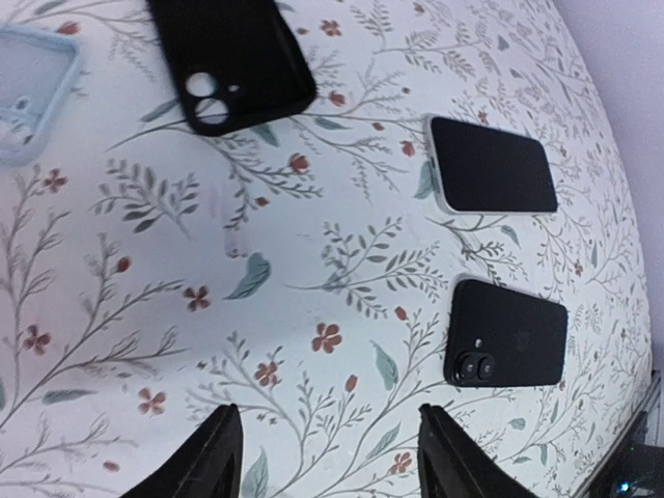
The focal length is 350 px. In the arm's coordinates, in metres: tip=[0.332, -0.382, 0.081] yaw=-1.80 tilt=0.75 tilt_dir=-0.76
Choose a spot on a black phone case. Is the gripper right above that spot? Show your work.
Black phone case: at (241, 42)
Going straight down, the gripper lands at: (263, 377)
Gap right in the image ~ -0.025 m
Gap up in the image ~ 0.183 m
Image right, in the arm's axes = (cos(yaw), sin(yaw)) = (cos(-1.80), sin(-1.80)) = (-0.227, -0.974)
Image up, in the arm's axes = (-sin(yaw), cos(yaw)) = (0.974, -0.227)
Move = gap right * image right + gap up * image up = -0.025 * (-0.227, -0.974) + 0.183 * (0.974, -0.227) = (0.184, -0.017) m
Goal = tip + move = (0.332, -0.382) + (0.184, -0.017) = (0.516, -0.399) m
Length of the move = sqrt(0.184**2 + (-0.017)**2) = 0.185 m
Lined up (within 0.02 m)? 0.185 >= 0.02, so no
